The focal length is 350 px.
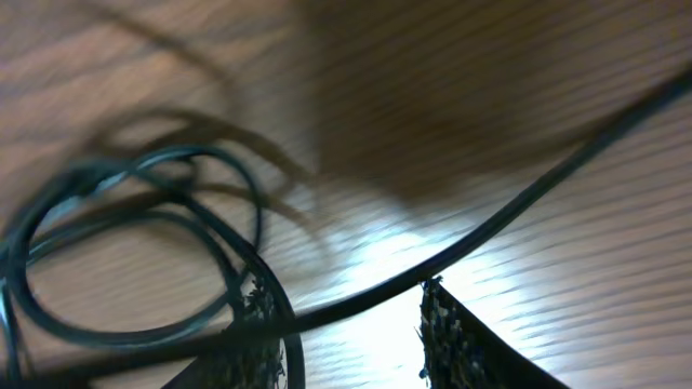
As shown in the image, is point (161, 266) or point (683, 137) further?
point (161, 266)

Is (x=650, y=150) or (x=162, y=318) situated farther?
(x=162, y=318)

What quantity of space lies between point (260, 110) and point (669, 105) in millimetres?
128

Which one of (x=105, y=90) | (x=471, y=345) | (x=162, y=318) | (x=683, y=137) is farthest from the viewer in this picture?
(x=162, y=318)

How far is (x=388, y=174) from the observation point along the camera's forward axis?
12.2 centimetres

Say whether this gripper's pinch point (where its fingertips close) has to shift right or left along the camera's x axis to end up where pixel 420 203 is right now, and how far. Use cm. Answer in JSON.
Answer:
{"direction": "right", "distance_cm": 2.7}

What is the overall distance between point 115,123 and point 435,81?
12.0 cm

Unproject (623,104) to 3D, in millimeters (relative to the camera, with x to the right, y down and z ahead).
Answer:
(85, -27, 105)

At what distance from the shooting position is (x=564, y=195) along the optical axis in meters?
0.11

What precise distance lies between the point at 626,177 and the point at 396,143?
7.3 centimetres

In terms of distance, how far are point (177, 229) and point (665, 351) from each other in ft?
0.60

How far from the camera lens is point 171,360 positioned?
0.514 ft

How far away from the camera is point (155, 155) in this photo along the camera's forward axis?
0.440 ft

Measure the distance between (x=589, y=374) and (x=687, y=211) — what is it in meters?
0.07

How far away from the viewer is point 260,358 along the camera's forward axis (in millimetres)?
83

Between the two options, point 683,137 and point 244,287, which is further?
point 244,287

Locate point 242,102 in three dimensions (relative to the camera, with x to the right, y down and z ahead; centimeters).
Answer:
(-3.5, -3.2, 12.4)

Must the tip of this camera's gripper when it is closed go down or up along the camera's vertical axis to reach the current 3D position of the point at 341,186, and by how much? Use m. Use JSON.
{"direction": "up", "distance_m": 0.037}

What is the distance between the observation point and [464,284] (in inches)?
4.99

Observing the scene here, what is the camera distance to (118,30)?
125 mm

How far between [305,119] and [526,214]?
81mm

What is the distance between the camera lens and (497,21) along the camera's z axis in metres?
0.10

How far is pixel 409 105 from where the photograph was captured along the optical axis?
115mm

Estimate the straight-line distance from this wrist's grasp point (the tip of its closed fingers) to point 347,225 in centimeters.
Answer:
4.1

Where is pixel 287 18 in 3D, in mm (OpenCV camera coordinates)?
(-18, -57, 115)

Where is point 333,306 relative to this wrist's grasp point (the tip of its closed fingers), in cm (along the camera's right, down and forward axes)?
(-0.3, 1.0, 4.3)

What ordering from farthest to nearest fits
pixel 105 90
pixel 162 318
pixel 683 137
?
pixel 162 318 → pixel 105 90 → pixel 683 137
